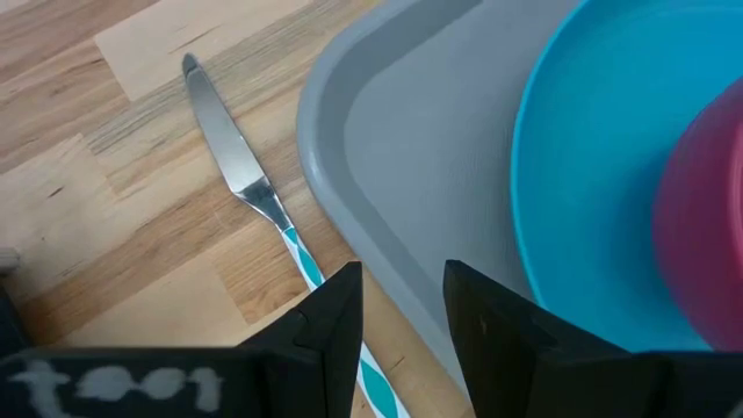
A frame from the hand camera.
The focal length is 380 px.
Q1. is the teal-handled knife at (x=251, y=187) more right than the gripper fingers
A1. No.

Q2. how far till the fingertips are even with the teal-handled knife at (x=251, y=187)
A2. Approximately 3.5 inches.

